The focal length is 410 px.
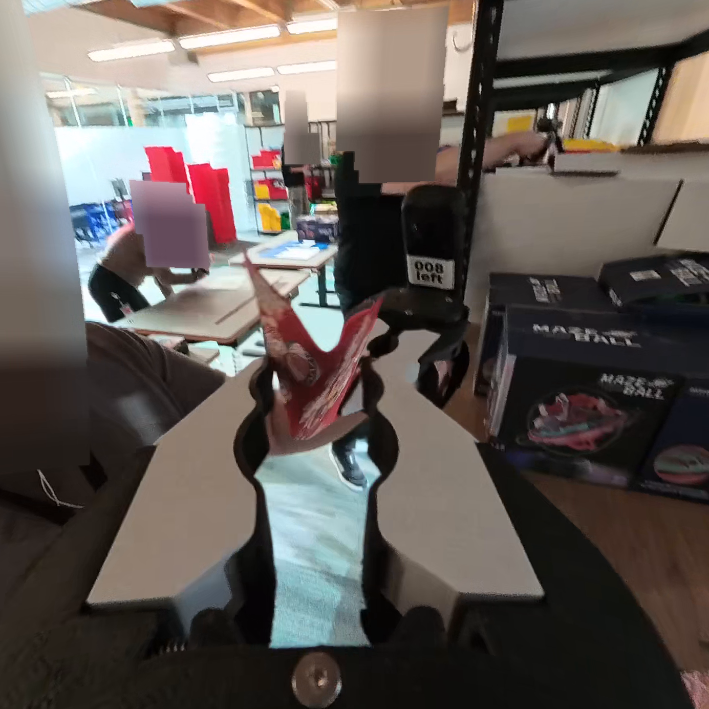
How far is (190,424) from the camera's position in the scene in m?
0.097

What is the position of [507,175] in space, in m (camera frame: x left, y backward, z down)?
(-0.253, -0.759, -0.294)

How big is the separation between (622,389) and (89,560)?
531mm

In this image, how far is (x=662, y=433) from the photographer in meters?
0.481

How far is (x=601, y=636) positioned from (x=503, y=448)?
52.1 centimetres

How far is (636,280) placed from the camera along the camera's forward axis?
65.2 centimetres

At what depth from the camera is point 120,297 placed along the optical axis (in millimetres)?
2644

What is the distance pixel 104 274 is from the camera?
2.529m

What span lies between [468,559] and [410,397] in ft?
0.164

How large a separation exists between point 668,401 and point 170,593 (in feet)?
1.787

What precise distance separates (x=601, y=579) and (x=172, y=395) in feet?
1.551

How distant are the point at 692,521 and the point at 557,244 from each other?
47.9 cm

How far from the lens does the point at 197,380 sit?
492 mm

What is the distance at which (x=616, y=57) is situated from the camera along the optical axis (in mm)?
1610

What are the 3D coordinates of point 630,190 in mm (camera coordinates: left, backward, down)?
(-418, -698, -243)

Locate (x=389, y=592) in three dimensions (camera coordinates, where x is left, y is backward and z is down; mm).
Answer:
(-6, -66, 41)

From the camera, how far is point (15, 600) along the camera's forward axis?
0.055 metres

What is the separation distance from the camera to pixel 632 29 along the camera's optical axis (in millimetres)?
1292
